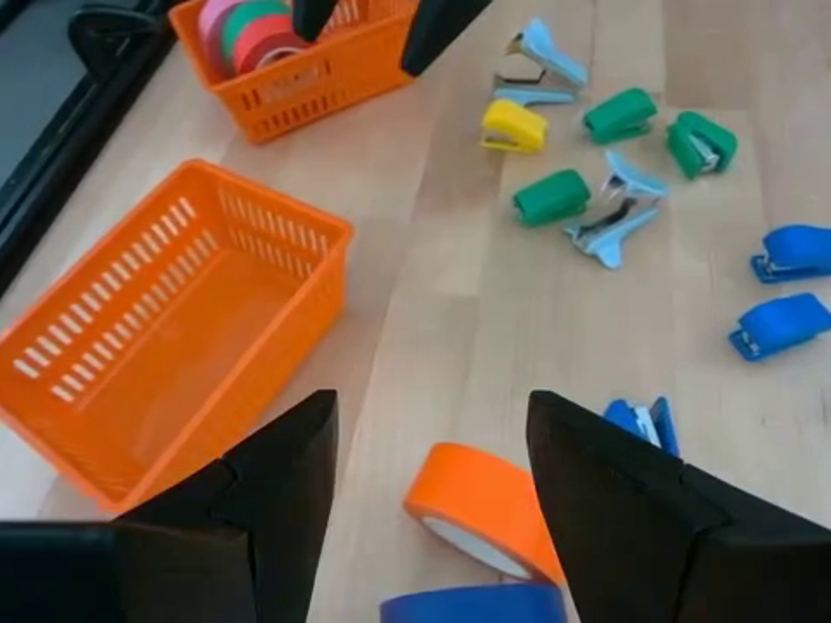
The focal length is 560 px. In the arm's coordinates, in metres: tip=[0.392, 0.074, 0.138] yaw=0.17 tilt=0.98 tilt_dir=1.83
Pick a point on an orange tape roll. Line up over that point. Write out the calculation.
Orange tape roll: pixel (478, 509)
Going straight down, the gripper lands at: (452, 570)
Gap right in the picture ≈ 0.010 m
Gap up in the picture ≈ 0.005 m
Picture right, in the arm's axes = (cos(yaw), sin(yaw)) = (cos(0.17), sin(0.17)) = (0.986, 0.169)
Picture up, in the arm's axes = (-sin(yaw), cos(yaw)) = (-0.169, 0.986)
Move = gap right · picture right + gap up · picture up = 0.010 · (0.986, 0.169) + 0.005 · (-0.169, 0.986) = (0.009, 0.007) m
Goal = tip + move = (0.392, 0.074) + (0.009, 0.007) = (0.401, 0.081) m
Distance to move = √(0.009² + 0.007²) = 0.011 m
Lined up to begin with (within 0.02 m)? 0.011 < 0.02, so yes
